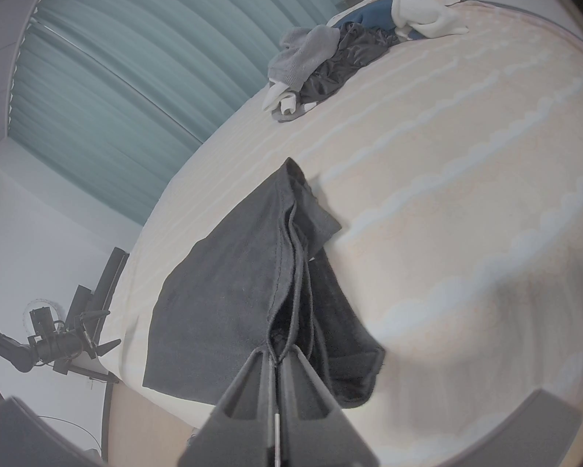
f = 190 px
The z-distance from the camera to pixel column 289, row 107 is 0.326 m.
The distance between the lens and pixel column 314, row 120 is 0.295 m.
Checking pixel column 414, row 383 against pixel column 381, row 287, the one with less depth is pixel column 414, row 383.
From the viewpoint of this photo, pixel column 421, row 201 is 0.124 m away.
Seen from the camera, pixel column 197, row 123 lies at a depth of 1.406 m.
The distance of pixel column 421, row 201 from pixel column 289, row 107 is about 0.307 m.
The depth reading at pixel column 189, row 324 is 0.185 m.
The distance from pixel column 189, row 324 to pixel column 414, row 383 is 0.216 m.
